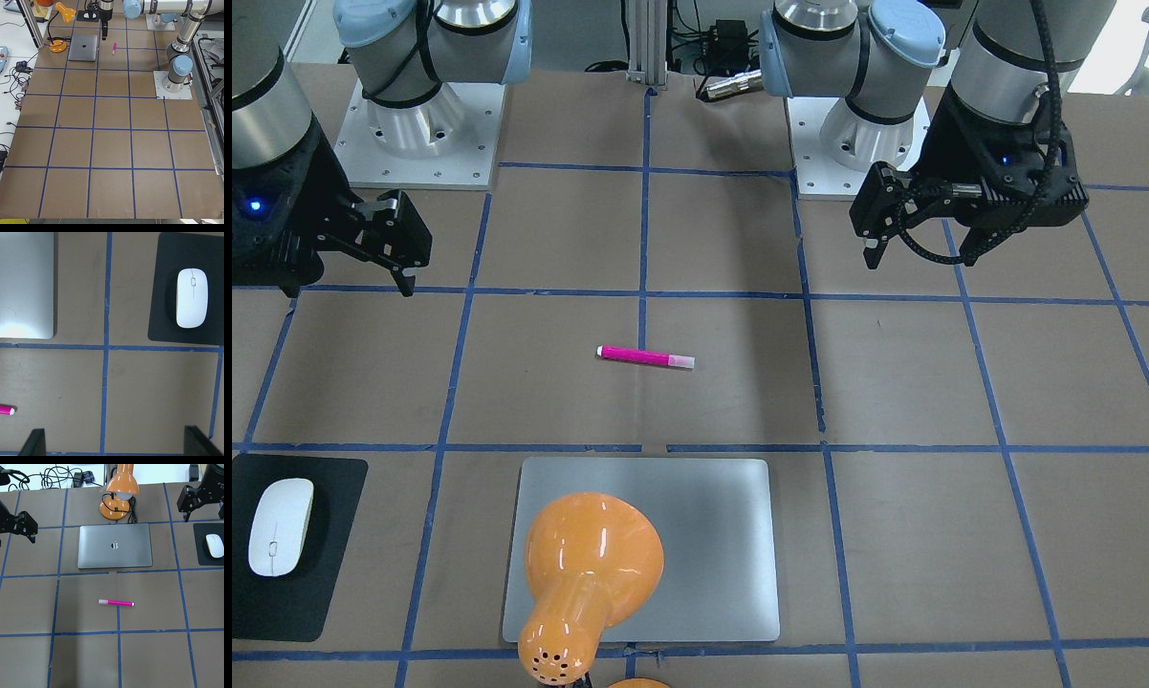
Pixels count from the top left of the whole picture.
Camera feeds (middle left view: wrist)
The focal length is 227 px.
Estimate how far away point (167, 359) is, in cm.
47.1
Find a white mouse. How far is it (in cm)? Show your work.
Position in the image: (192, 298)
Opposite edges: (191, 328), (193, 268)
Span in pixels = sqrt((193 - 191)^2 + (328 - 268)^2) = 60 px
True span ≈ 11.2 cm
Depth = focal length * true span / span in pixels = 227 * 11.2 / 60 = 42.4 cm
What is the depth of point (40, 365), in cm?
46.9
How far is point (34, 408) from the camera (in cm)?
48.4
